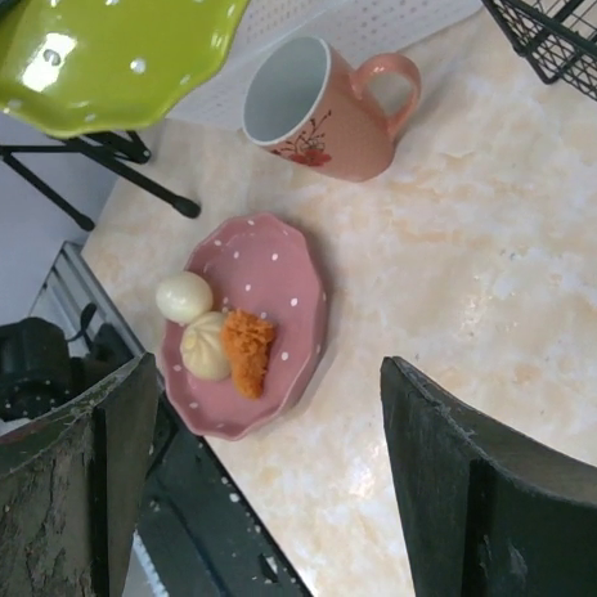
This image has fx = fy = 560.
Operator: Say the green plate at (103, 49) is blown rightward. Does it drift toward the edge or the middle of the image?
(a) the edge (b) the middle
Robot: (b)
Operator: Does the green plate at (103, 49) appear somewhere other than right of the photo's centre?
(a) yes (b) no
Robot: (a)
